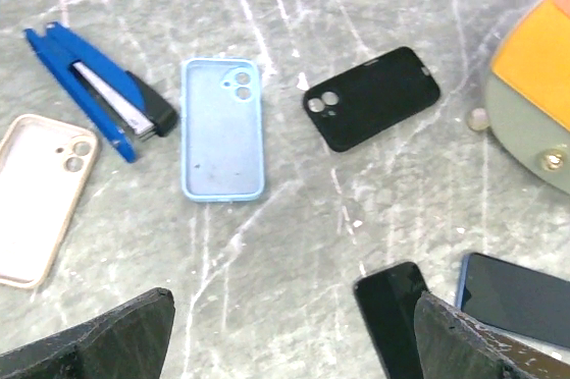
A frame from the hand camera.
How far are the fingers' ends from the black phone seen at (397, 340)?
285 mm
